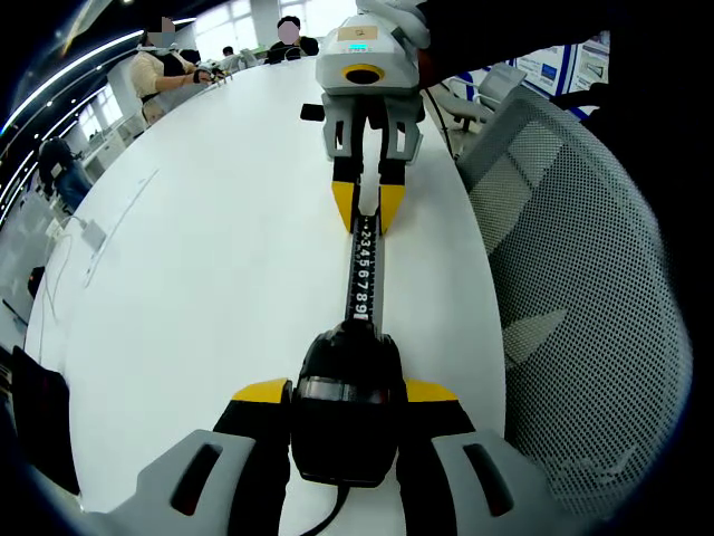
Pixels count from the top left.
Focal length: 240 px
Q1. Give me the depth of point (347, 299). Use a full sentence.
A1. The range from the camera to point (347, 299) is 18.8 cm.

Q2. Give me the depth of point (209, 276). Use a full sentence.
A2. The range from the camera to point (209, 276) is 20.8 cm.

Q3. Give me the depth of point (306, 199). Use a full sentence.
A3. The range from the camera to point (306, 199) is 25.6 cm.

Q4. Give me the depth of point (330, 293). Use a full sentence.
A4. The range from the camera to point (330, 293) is 19.4 cm.

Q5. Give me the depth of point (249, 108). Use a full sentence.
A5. The range from the camera to point (249, 108) is 48.4 cm.

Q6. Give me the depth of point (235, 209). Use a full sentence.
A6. The range from the camera to point (235, 209) is 25.7 cm.

